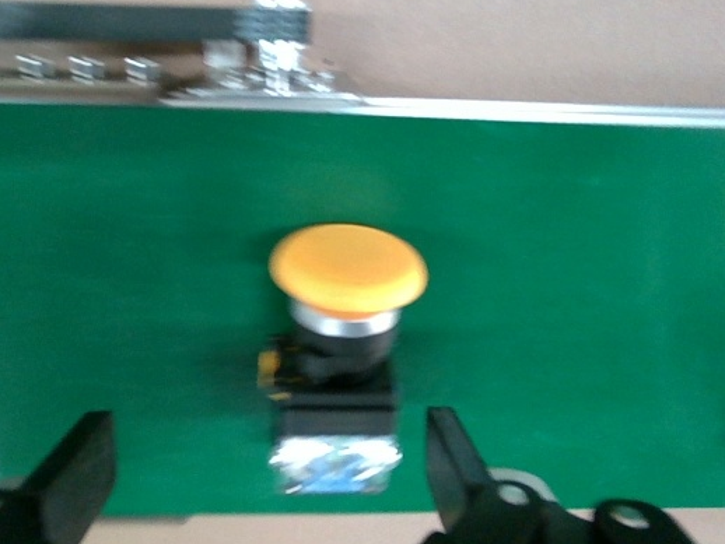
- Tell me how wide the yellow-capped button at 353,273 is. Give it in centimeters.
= 2.8
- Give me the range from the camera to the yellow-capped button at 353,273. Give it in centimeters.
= 14.8
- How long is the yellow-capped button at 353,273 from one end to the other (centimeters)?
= 4.4
